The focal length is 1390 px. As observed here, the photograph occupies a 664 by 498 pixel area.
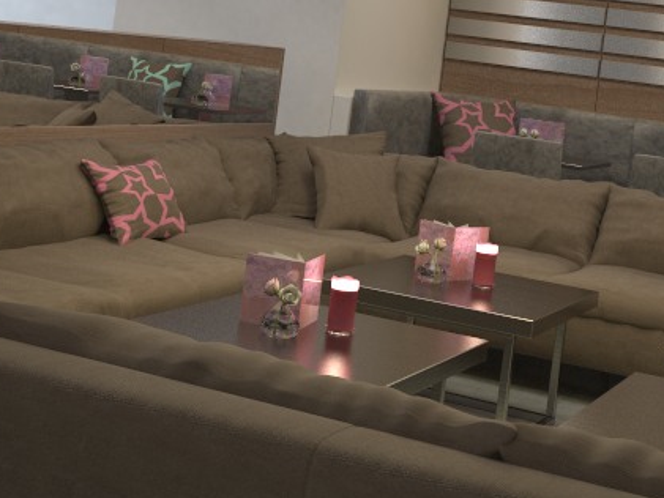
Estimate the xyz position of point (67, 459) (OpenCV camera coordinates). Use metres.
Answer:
(-0.33, 0.26, 1.84)

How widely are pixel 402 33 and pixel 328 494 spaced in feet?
18.0

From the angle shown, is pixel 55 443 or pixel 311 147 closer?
pixel 55 443

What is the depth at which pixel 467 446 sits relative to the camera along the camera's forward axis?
174cm

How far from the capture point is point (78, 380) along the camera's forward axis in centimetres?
186

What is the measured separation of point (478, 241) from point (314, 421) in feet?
8.28

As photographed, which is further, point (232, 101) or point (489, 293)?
point (232, 101)

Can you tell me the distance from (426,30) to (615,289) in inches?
119

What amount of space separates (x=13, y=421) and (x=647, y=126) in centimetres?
544

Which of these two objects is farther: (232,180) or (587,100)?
(587,100)

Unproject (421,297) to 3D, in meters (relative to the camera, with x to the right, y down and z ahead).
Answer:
(0.25, 0.13, 3.88)

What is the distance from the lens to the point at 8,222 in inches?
153

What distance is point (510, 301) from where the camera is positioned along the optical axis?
3.97 m

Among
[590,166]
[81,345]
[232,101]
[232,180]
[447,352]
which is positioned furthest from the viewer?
[590,166]

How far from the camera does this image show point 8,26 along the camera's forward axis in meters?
4.29

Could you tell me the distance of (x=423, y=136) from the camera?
22.9 ft

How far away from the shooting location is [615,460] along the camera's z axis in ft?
5.50

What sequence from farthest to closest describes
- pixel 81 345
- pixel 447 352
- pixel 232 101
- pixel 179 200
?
pixel 232 101 → pixel 179 200 → pixel 447 352 → pixel 81 345

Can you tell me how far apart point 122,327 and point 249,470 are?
409 millimetres

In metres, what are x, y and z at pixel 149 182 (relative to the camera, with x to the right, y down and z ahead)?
(-0.57, -0.21, 4.41)

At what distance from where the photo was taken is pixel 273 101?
589 centimetres

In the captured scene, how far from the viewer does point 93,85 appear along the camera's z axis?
15.6ft

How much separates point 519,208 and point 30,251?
6.28 ft
